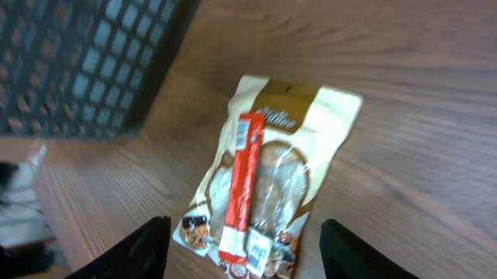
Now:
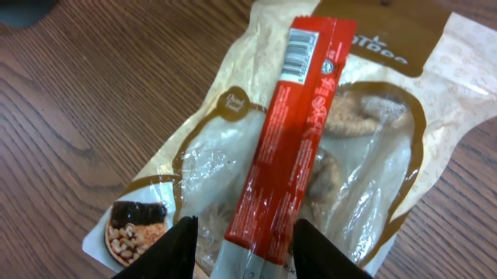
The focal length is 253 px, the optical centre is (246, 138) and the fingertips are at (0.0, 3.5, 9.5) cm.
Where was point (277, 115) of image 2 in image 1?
[236, 166]
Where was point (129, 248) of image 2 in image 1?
[192, 237]
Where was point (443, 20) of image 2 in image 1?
[313, 94]
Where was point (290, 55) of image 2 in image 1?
[238, 135]
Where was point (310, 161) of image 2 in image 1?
[250, 185]
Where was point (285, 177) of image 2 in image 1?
[241, 194]
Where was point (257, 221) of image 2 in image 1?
[234, 215]
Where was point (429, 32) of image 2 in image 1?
[305, 104]
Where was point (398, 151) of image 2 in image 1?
[297, 171]
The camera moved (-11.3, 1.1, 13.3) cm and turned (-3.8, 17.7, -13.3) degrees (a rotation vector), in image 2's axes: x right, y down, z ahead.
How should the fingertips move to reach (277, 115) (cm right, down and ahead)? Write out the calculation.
Same point in image 1: (236, 166)
Lens distortion: small
With the camera's turn undone = (236, 166) rotated by (3.8, -17.7, 13.3) degrees = (150, 138)
Shift in x = 150 - 277 = -127 px
Pixels from centre = 150 - 246 = -96 px
Depth = (focal length * move right - pixels from centre * move ahead) / shift = (253 * (-11.3) - (-96) * 13.3) / (-127) = (-2858.9 - (-1276.8)) / (-127) = -1582.1 / (-127) = 12.5 cm
Right of the camera = (x - centre x) * depth / focal length = (277 - 246) * 12.5 / 253 = 1.5 cm
Down from the camera = (y - centre y) * depth / focal length = (115 - 138) * 12.5 / 253 = -1.1 cm
From the fingertips = (right, down, depth) - fingertips = (1.5, -1.1, 12.5) - (0.0, 3.5, 9.5) = (1.5, -4.6, 3.0) cm
Between the fingers? no
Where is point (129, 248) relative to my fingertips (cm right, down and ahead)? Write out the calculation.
Same point in image 1: (192, 237)
Lens distortion: small
With the camera's turn undone = (192, 237) rotated by (3.8, -17.7, 13.3) degrees = (81, 204)
Shift in x = 81 - 129 = -48 px
Pixels from centre = 81 - 246 = -165 px
Depth = (focal length * move right - pixels from centre * move ahead) / shift = (253 * (-11.3) - (-165) * 13.3) / (-48) = (-2858.9 - (-2194.5)) / (-48) = -664.4 / (-48) = 13.8 cm
Right of the camera ~ -6.5 cm
Down from the camera ~ 6.1 cm
From the fingertips = (right, down, depth) - fingertips = (-6.5, 6.1, 13.8) - (0.0, 3.5, 9.5) = (-6.5, 2.6, 4.3) cm
Between the fingers? no
